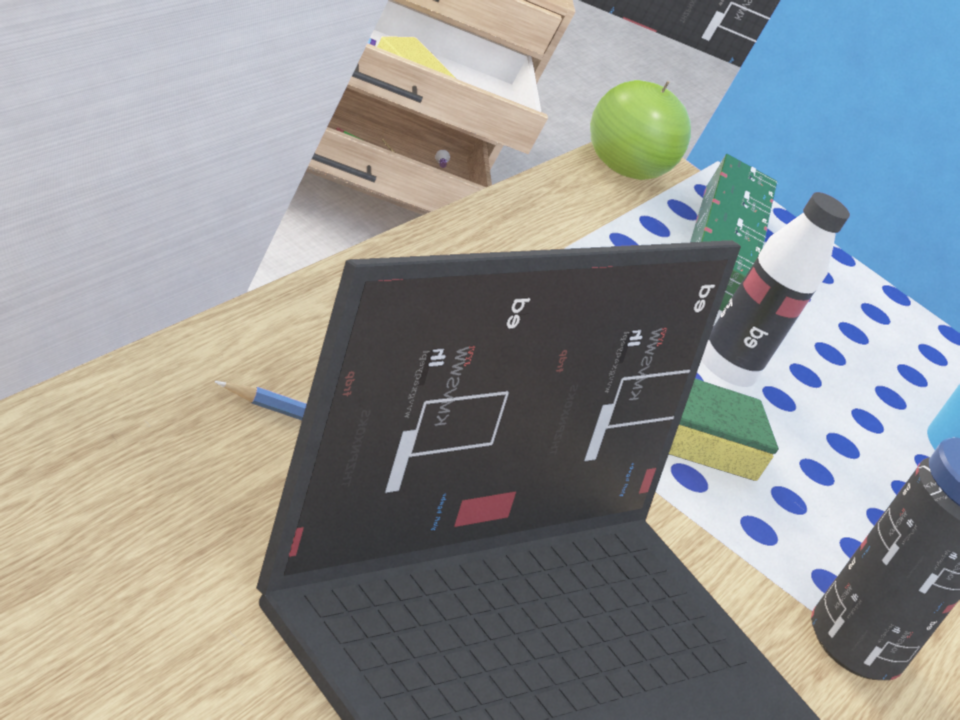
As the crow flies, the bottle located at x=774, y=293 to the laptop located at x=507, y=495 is 0.4 m.
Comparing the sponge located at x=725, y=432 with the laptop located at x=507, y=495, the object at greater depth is the sponge.
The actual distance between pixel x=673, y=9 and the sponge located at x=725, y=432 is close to 3.3 m.
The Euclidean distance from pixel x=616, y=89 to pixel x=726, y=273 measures 0.5 m.
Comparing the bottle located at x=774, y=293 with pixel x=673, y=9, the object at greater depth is pixel x=673, y=9.
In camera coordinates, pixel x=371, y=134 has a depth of 3.4 m.
